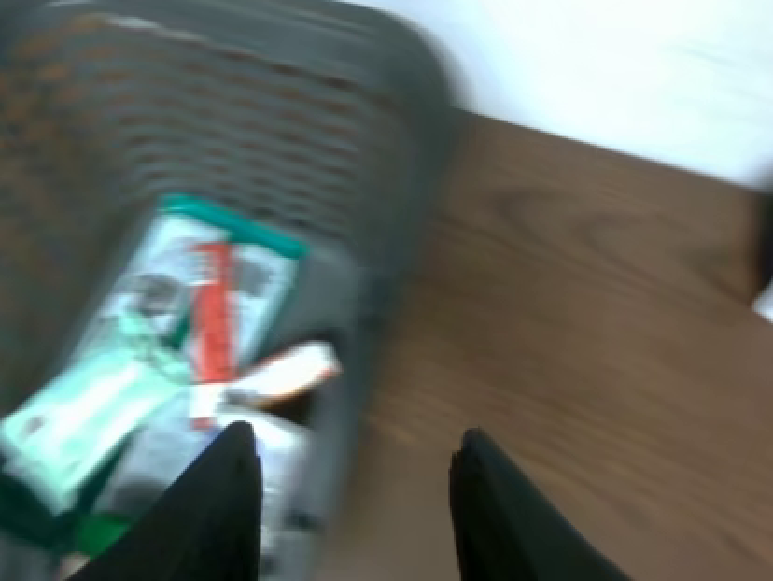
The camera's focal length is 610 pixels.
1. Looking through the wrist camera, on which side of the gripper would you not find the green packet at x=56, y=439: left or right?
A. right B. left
A. right
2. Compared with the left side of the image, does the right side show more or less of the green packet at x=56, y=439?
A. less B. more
A. less
